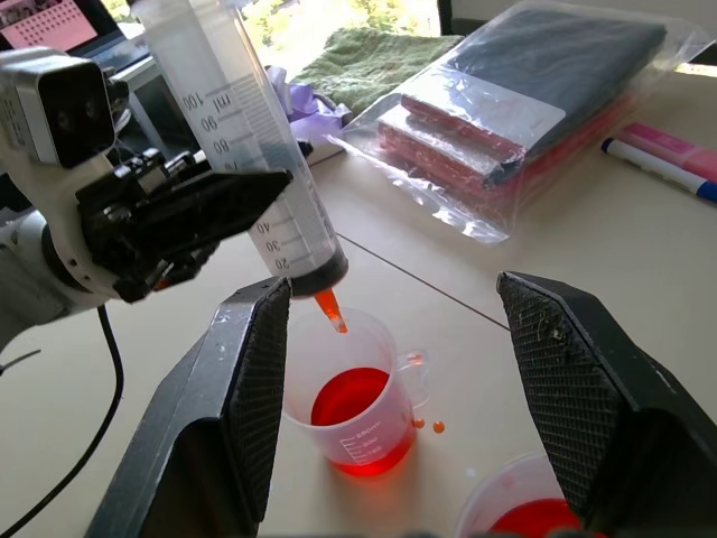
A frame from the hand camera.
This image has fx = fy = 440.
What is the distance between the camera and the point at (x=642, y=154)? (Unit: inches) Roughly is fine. Looks like 15in.
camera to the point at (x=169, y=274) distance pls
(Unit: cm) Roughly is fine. Roughly 22cm.
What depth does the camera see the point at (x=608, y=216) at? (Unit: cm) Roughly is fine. Maybe 36cm.
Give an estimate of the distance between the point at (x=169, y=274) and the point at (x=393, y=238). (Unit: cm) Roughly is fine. Around 23cm, point to point.
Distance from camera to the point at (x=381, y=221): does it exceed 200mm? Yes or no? Yes
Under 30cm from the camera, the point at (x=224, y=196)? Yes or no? Yes
